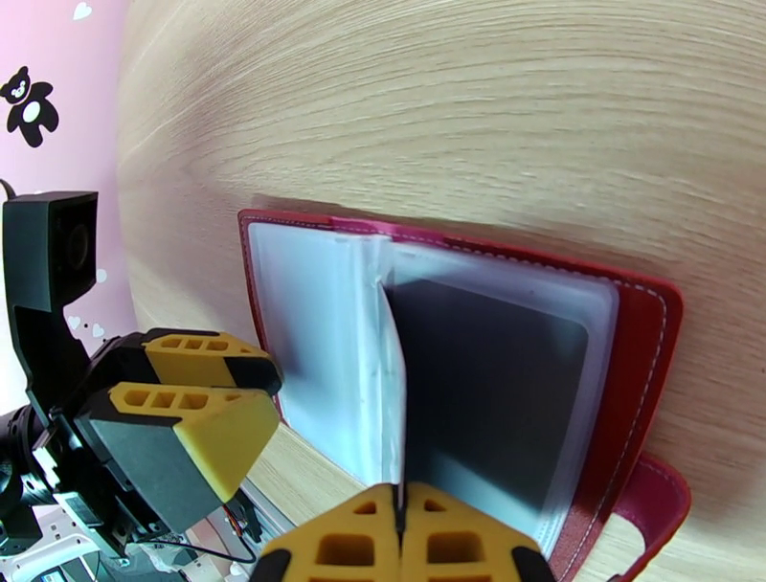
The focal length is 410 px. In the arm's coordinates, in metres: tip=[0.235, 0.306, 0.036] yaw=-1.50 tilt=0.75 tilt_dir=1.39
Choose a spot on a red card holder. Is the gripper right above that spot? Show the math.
Red card holder: at (626, 483)
Where the gripper would land: (459, 459)
Offset right in the image ≈ 0.046 m
Offset up in the image ≈ 0.010 m, ignoring height (the point only appears below the landing spot because of the viewpoint)
Image right, in the arm's axes = (cos(yaw), sin(yaw)) = (cos(-1.50), sin(-1.50)) = (0.071, -0.997)
Image up, in the arm's axes = (-sin(yaw), cos(yaw)) = (0.997, 0.071)
Move = offset right × image right + offset up × image up = 0.046 × (0.071, -0.997) + 0.010 × (0.997, 0.071) = (0.013, -0.045) m
New position = tip + move = (0.235, 0.306) + (0.013, -0.045) = (0.248, 0.261) m
Length of the move = √(0.013² + (-0.045)²) = 0.047 m
Lined up (within 0.02 m)? 0.047 ≥ 0.02, so no
